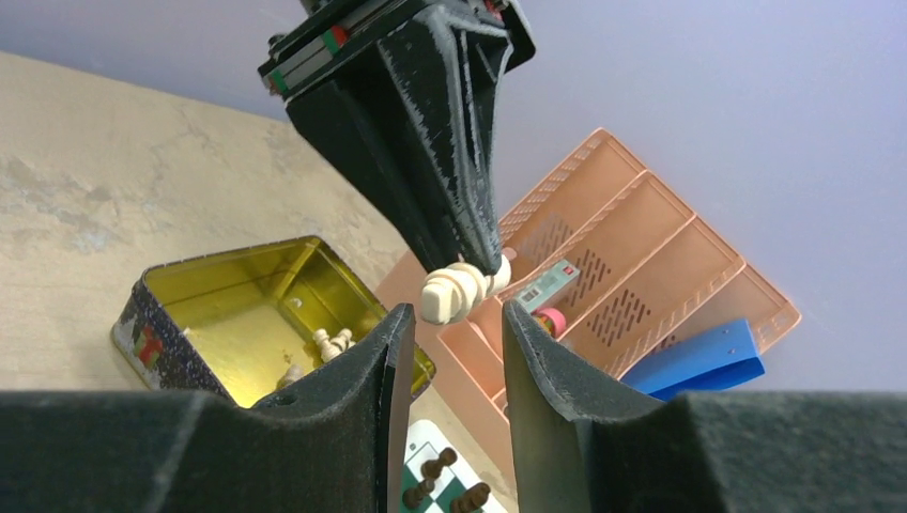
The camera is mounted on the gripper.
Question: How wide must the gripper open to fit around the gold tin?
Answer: 10.4 centimeters

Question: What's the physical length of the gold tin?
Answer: 17.7 centimeters

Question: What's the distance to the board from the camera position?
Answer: 40.6 centimeters

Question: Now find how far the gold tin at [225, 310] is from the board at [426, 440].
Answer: 19.9 centimeters

